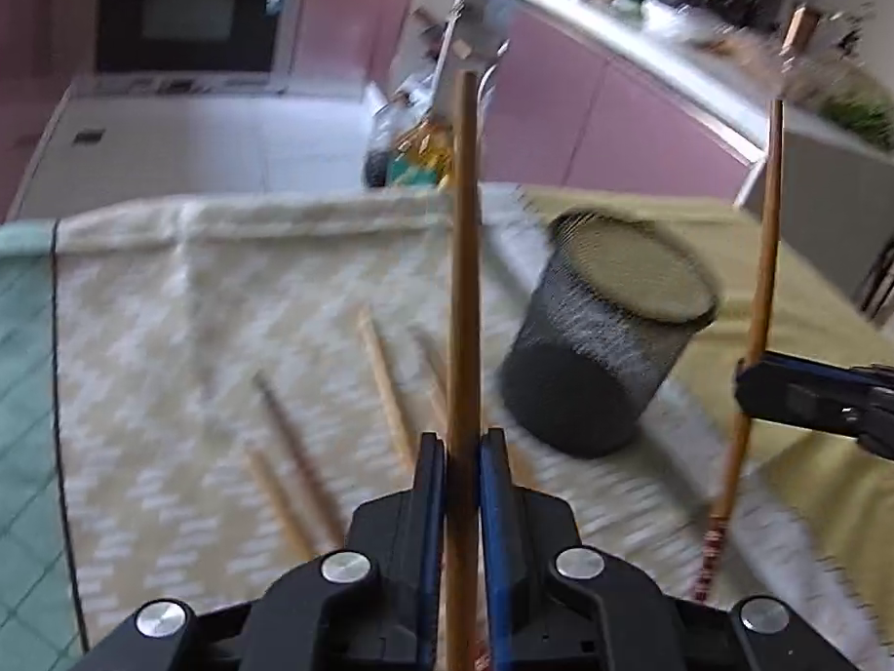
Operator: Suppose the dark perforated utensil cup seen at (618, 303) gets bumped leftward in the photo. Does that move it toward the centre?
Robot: yes
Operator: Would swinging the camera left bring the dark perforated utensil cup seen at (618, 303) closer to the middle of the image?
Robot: no
